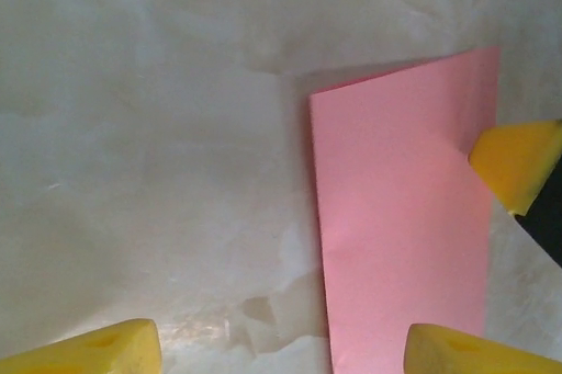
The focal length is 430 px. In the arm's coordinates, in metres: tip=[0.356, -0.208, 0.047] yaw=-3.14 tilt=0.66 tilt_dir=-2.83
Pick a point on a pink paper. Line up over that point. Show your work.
Pink paper: at (404, 206)
Going straight down, the gripper lands at: (214, 286)
Error right in the image: about 0.075 m
Error up in the image: about 0.010 m
Image right, in the arm's axes = (cos(yaw), sin(yaw)) = (cos(-3.14), sin(-3.14)) = (-1.000, -0.002)
Image up, in the arm's axes = (-sin(yaw), cos(yaw)) = (0.002, -1.000)
Move = error right * image right + error up * image up = 0.075 * (-1.000, -0.002) + 0.010 * (0.002, -1.000) = (-0.075, -0.010) m
New position = tip + move = (0.356, -0.208) + (-0.075, -0.010) = (0.281, -0.218) m
Distance to move = sqrt((-0.075)^2 + (-0.010)^2) = 0.076 m
Lined up before the move (within 0.02 m)? 0.076 >= 0.02, so no
